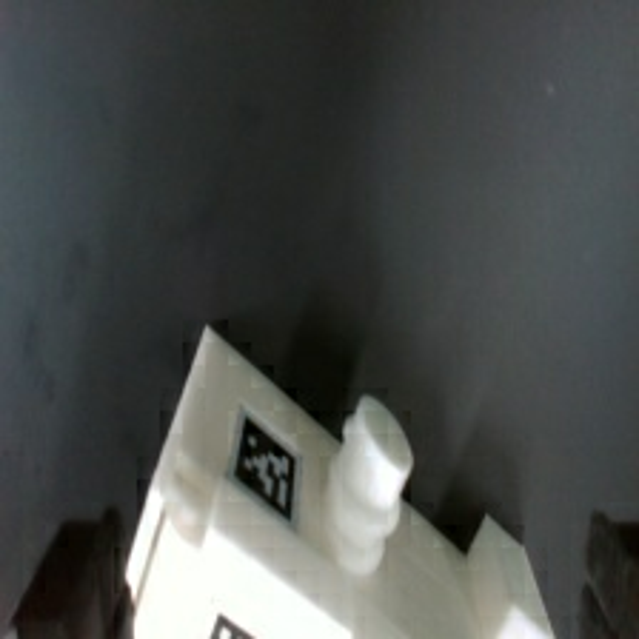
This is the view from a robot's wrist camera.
Prompt: How far into the scene is the spot at pixel (x=512, y=84), counting from the camera? Use meters. Format: JSON
Response: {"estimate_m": 0.149}

Prompt: Next, the distance between the spot at pixel (x=195, y=169) and the spot at pixel (x=195, y=135). Use meters. Format: JSON
Response: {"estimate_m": 0.007}

Prompt: What's the distance to the spot at pixel (x=594, y=178) from the camera position? Use meters. Format: JSON
Response: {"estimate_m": 0.156}

Prompt: what is distance of the spot at pixel (x=269, y=266) to the camera
Use meters. Format: JSON
Response: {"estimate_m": 0.163}

Prompt: How far from the camera would you say the spot at pixel (x=549, y=87) is? Use meters. Format: JSON
Response: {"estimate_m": 0.149}

Prompt: From this vantage point, how far off is the spot at pixel (x=235, y=255)? Use meters. Format: JSON
Response: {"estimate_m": 0.162}

